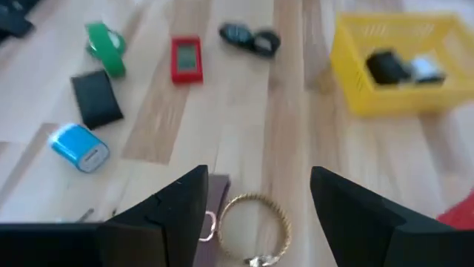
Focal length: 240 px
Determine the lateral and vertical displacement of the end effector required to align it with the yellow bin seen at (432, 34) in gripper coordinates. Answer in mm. right: 234 mm and up: 67 mm
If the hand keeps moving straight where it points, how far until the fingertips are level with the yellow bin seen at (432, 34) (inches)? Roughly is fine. 9 in
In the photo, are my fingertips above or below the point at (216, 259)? above
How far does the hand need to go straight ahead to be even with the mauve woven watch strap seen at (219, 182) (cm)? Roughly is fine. 8 cm
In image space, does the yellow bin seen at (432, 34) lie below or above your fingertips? above
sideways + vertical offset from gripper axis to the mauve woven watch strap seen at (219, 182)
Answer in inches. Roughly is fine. left: 1 in and down: 2 in
